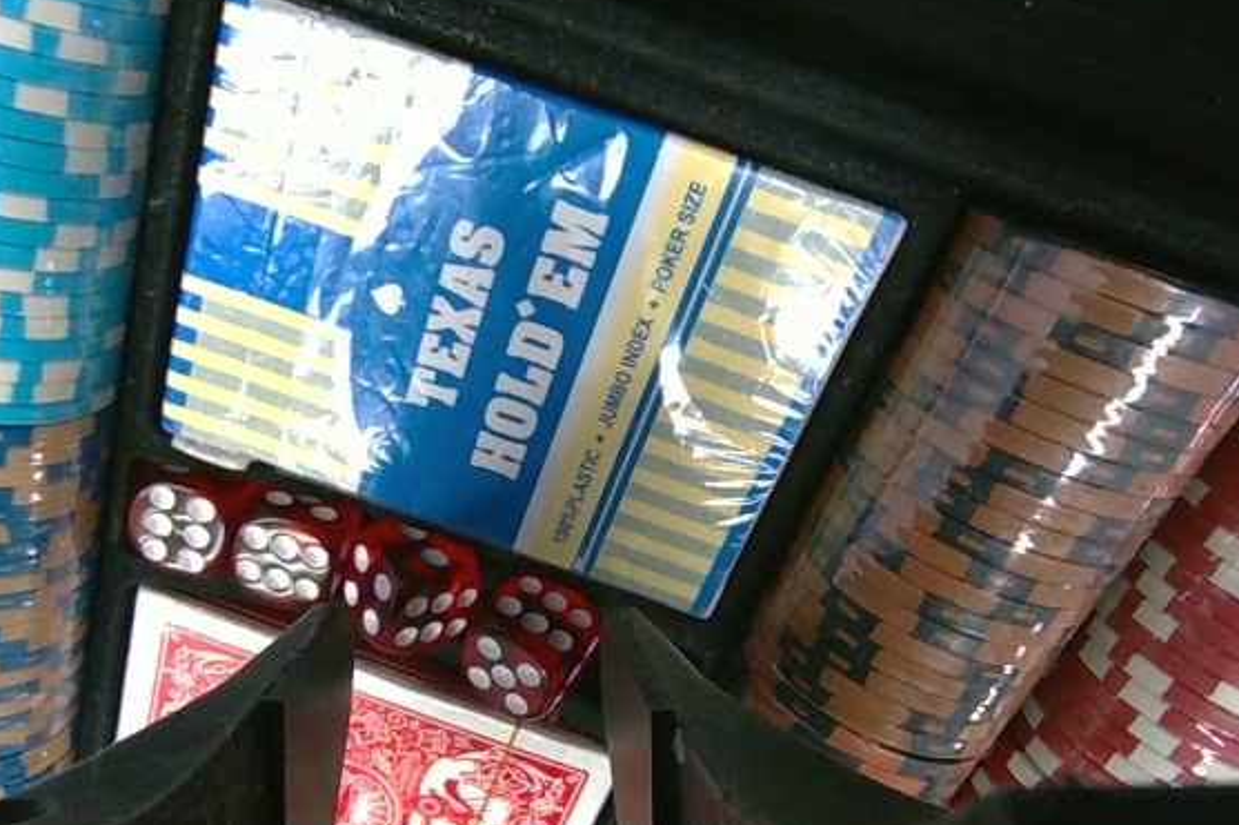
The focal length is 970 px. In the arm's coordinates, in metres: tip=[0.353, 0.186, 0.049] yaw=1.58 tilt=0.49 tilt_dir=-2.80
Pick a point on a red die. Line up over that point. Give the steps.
Red die: at (414, 577)
Spot straight below the gripper: (491, 600)
Offset right in the picture ~ -0.013 m
Offset up in the picture ~ 0.004 m
Picture right, in the arm's axes = (cos(yaw), sin(yaw)) = (cos(1.58), sin(1.58)) = (-0.009, 1.000)
Picture up, in the arm's axes = (-sin(yaw), cos(yaw)) = (-1.000, -0.009)
Move = offset right * picture right + offset up * picture up = -0.013 * (-0.009, 1.000) + 0.004 * (-1.000, -0.009) = (-0.004, -0.013) m
Target = tip + move = (0.353, 0.186) + (-0.004, -0.013) = (0.349, 0.173) m
Length of the move = sqrt((-0.004)**2 + (-0.013)**2) = 0.014 m
Lined up before moving (within 0.02 m)? 0.014 < 0.02, so yes
